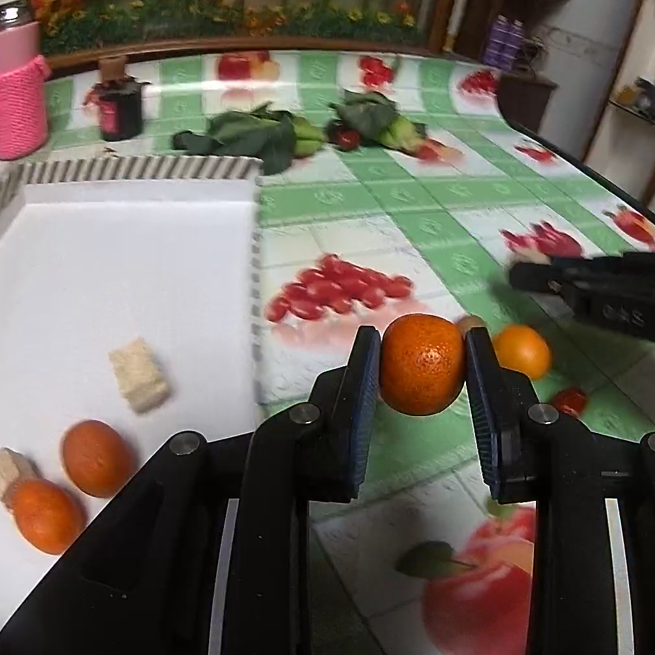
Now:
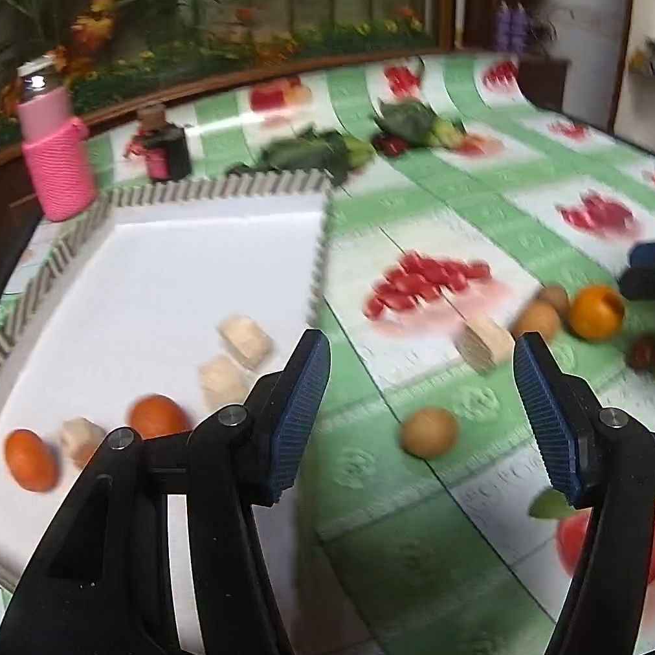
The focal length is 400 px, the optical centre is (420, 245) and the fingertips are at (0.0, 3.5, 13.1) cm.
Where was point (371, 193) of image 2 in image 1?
[311, 185]
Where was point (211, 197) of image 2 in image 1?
[129, 178]
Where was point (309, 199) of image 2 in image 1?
[234, 187]
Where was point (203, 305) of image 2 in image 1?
[111, 295]
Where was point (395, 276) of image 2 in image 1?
[308, 279]
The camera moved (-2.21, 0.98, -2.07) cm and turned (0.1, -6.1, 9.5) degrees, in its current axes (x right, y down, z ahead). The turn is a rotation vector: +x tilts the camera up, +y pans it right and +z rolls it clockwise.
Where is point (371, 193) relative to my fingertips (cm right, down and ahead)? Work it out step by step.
Same point in image 1: (311, 185)
Lens distortion: too large to triangulate
Estimated depth ≈ 37.1 cm
Right of the camera = (x - centre x) * depth / focal length = (371 - 420) * 37.1 / 400 = -4.5 cm
Down from the camera = (y - centre y) * depth / focal length = (193 - 245) * 37.1 / 400 = -4.8 cm
Offset = (right, down, depth) - fingertips = (-4.5, -4.8, 37.1) - (0.0, 3.5, 13.1) = (-4.5, -8.3, 24.0) cm
If I closed now, would that point be between the fingertips? no
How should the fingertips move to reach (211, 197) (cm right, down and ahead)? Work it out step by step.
Same point in image 1: (129, 178)
Lens distortion: too large to triangulate
Estimated depth ≈ 30.9 cm
Right of the camera ≈ -18.0 cm
Down from the camera ≈ -4.1 cm
Offset = (right, down, depth) - fingertips = (-18.0, -4.1, 30.9) - (0.0, 3.5, 13.1) = (-18.0, -7.6, 17.8) cm
If I closed now, would that point be between the fingertips? no
